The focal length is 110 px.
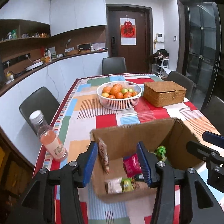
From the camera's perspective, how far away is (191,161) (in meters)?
0.191

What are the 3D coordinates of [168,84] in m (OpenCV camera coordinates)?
(0.361, -0.183, 0.597)

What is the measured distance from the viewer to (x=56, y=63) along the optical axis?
1483 millimetres

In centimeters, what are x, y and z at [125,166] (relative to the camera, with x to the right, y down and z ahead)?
(3.9, 15.9, 27.8)

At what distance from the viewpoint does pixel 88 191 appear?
23.9 cm

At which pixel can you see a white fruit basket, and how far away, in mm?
(119, 95), 531 mm

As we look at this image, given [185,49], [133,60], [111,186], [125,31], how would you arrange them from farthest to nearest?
1. [133,60]
2. [125,31]
3. [185,49]
4. [111,186]

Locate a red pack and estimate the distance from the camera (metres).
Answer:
[132, 165], 0.265 metres

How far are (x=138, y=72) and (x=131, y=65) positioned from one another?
25.0cm

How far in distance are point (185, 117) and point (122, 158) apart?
1.329ft

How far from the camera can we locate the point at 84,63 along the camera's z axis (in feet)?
5.731

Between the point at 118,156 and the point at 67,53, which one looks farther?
the point at 67,53

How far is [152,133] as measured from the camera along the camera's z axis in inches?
10.46

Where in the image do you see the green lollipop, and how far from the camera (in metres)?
[160, 152], 0.258 metres

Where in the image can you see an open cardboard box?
(135, 134)

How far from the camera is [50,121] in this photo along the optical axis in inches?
29.21

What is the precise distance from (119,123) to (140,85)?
1.547 ft

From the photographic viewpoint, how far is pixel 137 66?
90.83 inches

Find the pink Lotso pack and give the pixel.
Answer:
(103, 156)

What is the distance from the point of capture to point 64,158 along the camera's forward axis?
328 millimetres

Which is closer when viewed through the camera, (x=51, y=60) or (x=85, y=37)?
(x=51, y=60)

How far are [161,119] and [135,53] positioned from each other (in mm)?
2357

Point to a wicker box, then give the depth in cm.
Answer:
(165, 94), 51.0 cm
